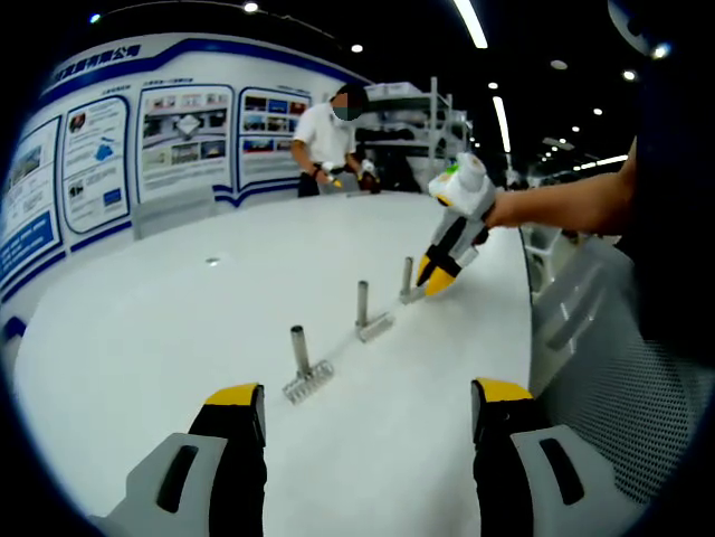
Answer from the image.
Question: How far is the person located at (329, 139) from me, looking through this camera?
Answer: Approximately 1406 mm.

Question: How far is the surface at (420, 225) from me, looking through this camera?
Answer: Approximately 774 mm.

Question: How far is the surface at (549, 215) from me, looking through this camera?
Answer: Approximately 261 mm.

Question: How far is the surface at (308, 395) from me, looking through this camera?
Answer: Approximately 190 mm.

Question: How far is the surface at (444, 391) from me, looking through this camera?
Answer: Approximately 197 mm.

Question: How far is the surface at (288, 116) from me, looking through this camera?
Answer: Approximately 2090 mm.

